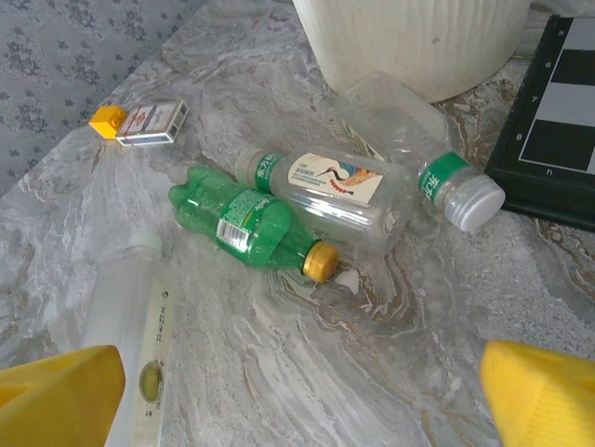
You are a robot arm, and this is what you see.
Which item is farther from the fingertips of the robot's gripper, the white-capped bottle at 393,126 or the green bottle at 251,223? Answer: The white-capped bottle
Tell me if the green label at 449,163 is on the left or right side of the fingertips as seen in the image. Answer: Right
i'm wondering: would 40 cm forward take the fingertips past the green label at 449,163? Answer yes or no. Answer: Yes
